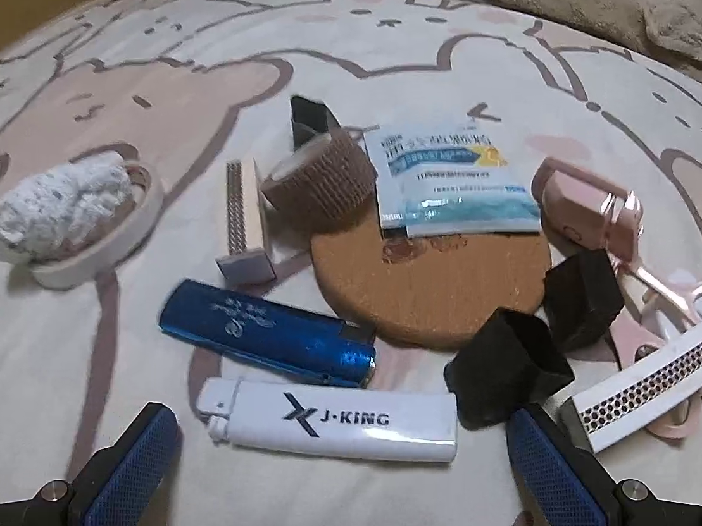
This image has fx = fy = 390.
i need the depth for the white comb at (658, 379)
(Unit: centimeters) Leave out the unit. 8.8
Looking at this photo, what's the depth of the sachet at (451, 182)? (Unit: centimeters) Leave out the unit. 15.2
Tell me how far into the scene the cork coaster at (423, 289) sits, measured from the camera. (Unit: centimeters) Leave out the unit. 13.3
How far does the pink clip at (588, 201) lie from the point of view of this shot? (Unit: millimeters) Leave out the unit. 129
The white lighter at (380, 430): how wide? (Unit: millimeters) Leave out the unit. 20
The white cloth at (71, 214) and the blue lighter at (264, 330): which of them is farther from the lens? white cloth
